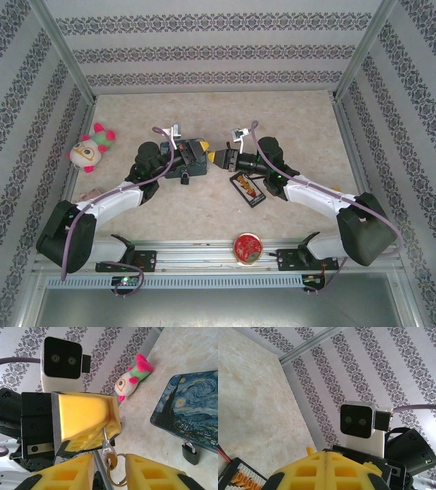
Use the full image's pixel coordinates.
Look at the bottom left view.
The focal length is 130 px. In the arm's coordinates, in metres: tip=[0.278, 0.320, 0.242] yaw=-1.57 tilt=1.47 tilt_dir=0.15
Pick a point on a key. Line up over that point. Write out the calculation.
Key: at (108, 452)
Going straight down, the gripper lands at: (110, 460)
Error right in the image: about -0.001 m
Error up in the image: about 0.007 m
Image right, in the arm's axes = (cos(yaw), sin(yaw)) = (cos(-1.57), sin(-1.57)) = (0.001, -1.000)
Image up, in the arm's axes = (-sin(yaw), cos(yaw)) = (1.000, 0.001)
Move = error right * image right + error up * image up = -0.001 * (0.001, -1.000) + 0.007 * (1.000, 0.001) = (0.007, 0.001) m
New position = tip + move = (0.278, 0.320) + (0.007, 0.001) = (0.285, 0.321) m
Length of the move = sqrt(0.007^2 + 0.001^2) = 0.007 m
Already lined up (within 0.02 m)? 0.007 < 0.02, so yes
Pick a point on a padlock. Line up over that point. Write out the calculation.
Padlock: at (189, 452)
Going straight down, the gripper lands at: (110, 460)
Error right in the image: about -0.017 m, ignoring height (the point only appears right of the landing spot because of the viewpoint)
Error up in the image: about 0.098 m
Image right, in the arm's axes = (cos(yaw), sin(yaw)) = (cos(-1.57), sin(-1.57)) = (0.001, -1.000)
Image up, in the arm's axes = (-sin(yaw), cos(yaw)) = (1.000, 0.001)
Move = error right * image right + error up * image up = -0.017 * (0.001, -1.000) + 0.098 * (1.000, 0.001) = (0.098, 0.017) m
New position = tip + move = (0.278, 0.320) + (0.098, 0.017) = (0.376, 0.337) m
Length of the move = sqrt(0.098^2 + 0.017^2) = 0.099 m
Already lined up (within 0.02 m)? 0.099 >= 0.02, so no
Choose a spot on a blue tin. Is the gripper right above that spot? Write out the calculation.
Blue tin: at (190, 408)
Going straight down, the gripper lands at: (110, 460)
Error right in the image: about 0.040 m
Error up in the image: about 0.136 m
Image right, in the arm's axes = (cos(yaw), sin(yaw)) = (cos(-1.57), sin(-1.57)) = (0.001, -1.000)
Image up, in the arm's axes = (-sin(yaw), cos(yaw)) = (1.000, 0.001)
Move = error right * image right + error up * image up = 0.040 * (0.001, -1.000) + 0.136 * (1.000, 0.001) = (0.136, -0.040) m
New position = tip + move = (0.278, 0.320) + (0.136, -0.040) = (0.414, 0.280) m
Length of the move = sqrt(0.136^2 + (-0.040)^2) = 0.142 m
Lined up (within 0.02 m)? 0.142 >= 0.02, so no
